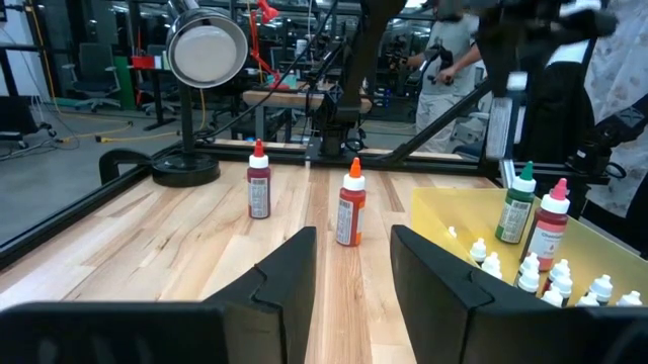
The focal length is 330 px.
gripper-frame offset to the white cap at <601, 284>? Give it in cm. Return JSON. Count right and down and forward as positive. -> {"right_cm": 27.3, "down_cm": 15.5, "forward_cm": 18.3}
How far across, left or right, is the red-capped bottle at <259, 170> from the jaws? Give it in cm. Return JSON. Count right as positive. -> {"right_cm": -11.0}
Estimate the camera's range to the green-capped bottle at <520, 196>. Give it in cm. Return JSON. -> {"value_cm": 45.6}
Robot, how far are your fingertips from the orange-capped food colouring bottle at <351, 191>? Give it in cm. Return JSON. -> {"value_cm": 31.3}
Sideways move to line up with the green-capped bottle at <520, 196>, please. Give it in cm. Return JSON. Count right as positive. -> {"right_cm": 26.1}
